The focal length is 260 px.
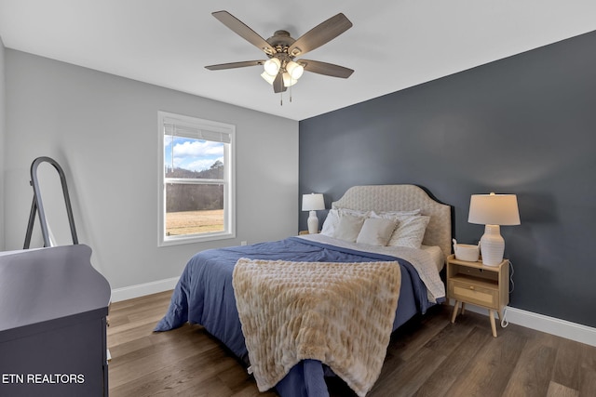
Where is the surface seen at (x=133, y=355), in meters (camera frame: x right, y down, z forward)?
(-1.27, 1.22, 2.03)

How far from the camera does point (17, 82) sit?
2.51 metres

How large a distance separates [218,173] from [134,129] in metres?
1.21

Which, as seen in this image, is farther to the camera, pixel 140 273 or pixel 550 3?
pixel 140 273

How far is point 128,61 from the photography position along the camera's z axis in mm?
2703

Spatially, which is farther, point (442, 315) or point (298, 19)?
point (442, 315)

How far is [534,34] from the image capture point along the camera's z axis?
7.40ft

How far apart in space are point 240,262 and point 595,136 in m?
3.13

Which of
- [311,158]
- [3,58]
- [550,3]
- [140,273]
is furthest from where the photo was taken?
[311,158]

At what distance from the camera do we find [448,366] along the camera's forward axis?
1917 mm

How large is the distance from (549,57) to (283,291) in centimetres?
314

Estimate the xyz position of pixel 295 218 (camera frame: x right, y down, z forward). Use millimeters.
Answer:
(-44, 383, 4902)

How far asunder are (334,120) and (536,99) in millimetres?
2481

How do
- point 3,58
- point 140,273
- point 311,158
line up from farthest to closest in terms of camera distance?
point 311,158
point 140,273
point 3,58

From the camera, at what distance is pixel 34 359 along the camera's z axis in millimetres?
617

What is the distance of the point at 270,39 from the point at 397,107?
6.81ft

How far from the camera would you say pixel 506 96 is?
264cm

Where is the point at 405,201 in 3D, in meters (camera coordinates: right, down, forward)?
(1.35, 0.04, 3.29)

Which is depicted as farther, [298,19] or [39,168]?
[39,168]

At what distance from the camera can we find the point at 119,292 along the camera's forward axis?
3.04m

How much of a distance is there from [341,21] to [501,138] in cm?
213

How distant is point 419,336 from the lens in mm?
2340

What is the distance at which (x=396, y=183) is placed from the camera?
351 centimetres
